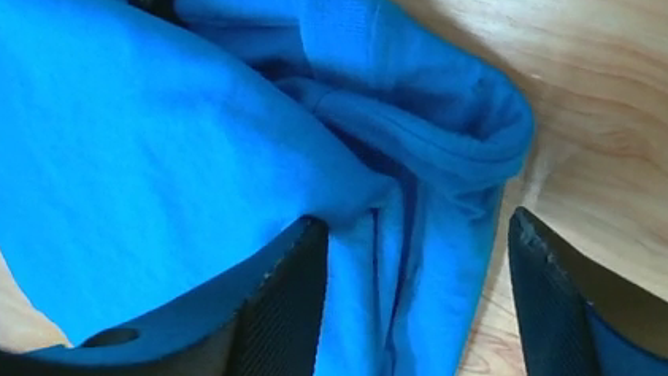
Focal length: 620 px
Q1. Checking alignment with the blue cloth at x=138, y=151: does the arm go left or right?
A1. left

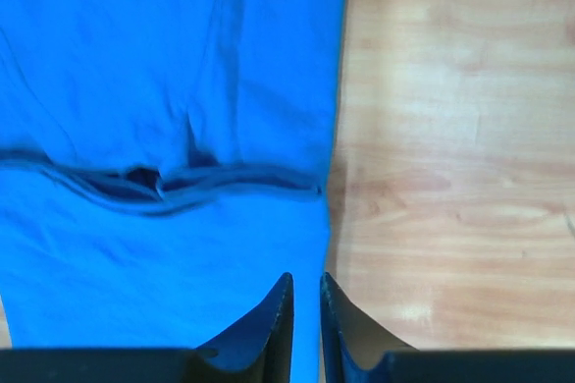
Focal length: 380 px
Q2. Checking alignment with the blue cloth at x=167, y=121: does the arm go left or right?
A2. left

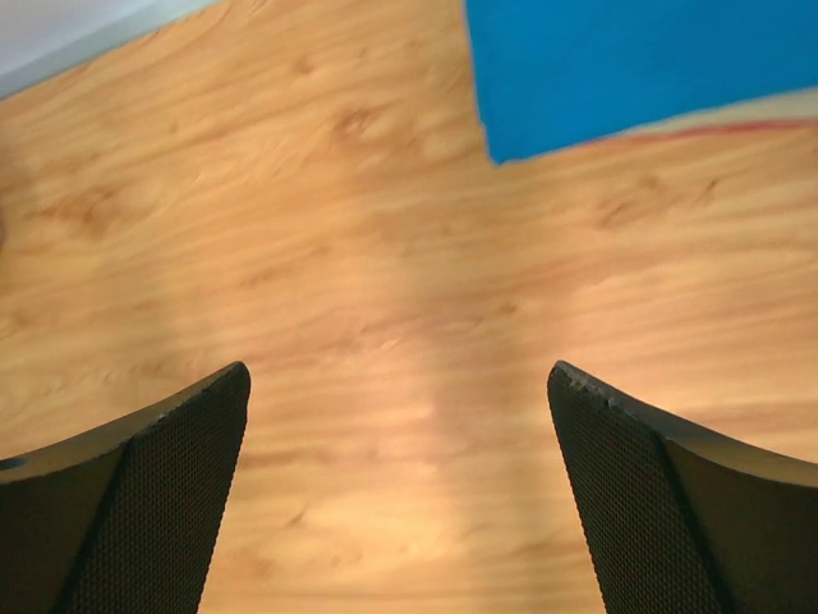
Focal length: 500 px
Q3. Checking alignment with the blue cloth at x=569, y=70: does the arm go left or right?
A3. right

